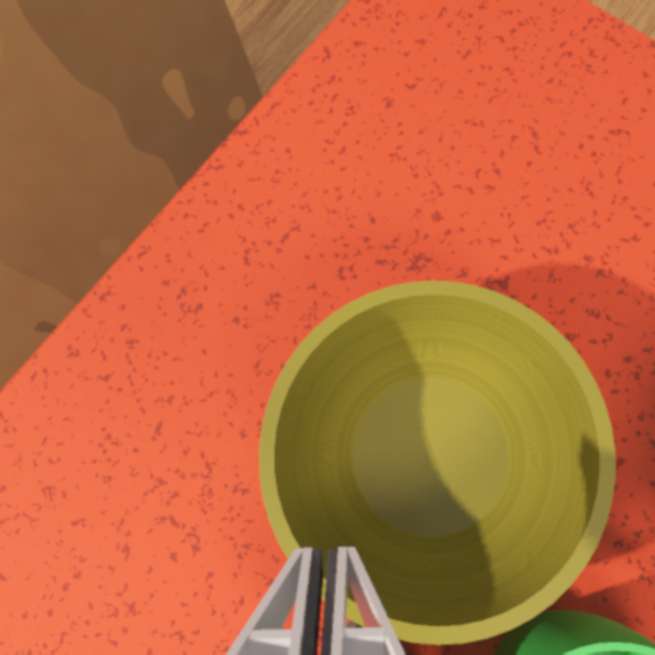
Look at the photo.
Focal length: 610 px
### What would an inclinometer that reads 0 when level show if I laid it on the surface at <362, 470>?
about 1 deg

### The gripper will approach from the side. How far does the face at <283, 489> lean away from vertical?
about 3 deg

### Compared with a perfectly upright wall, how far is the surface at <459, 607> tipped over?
about 7 deg

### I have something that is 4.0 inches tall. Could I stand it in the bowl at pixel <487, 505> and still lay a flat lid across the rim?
no

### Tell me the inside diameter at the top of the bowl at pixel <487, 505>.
about 4.1 inches

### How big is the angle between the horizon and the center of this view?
about 75 deg

